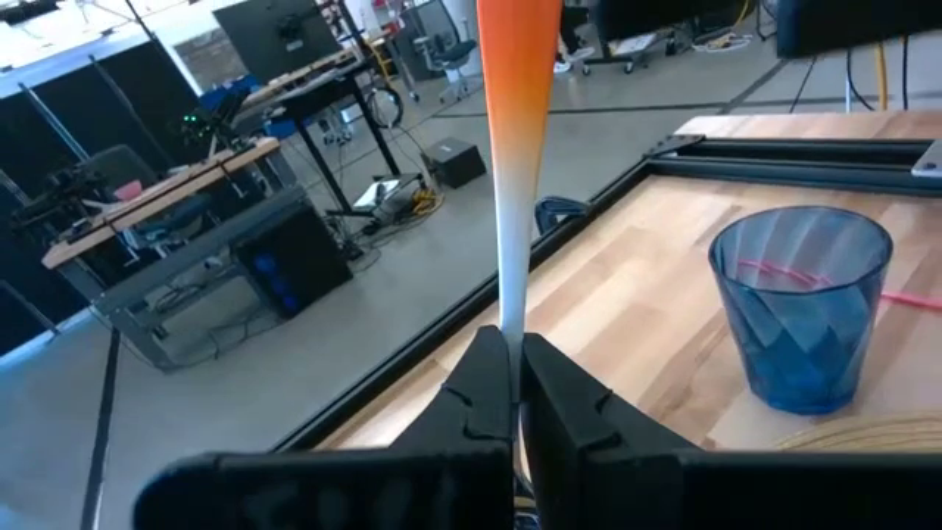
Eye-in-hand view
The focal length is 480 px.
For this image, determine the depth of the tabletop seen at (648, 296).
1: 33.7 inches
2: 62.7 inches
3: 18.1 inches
3
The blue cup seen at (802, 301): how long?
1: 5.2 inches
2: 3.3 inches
1
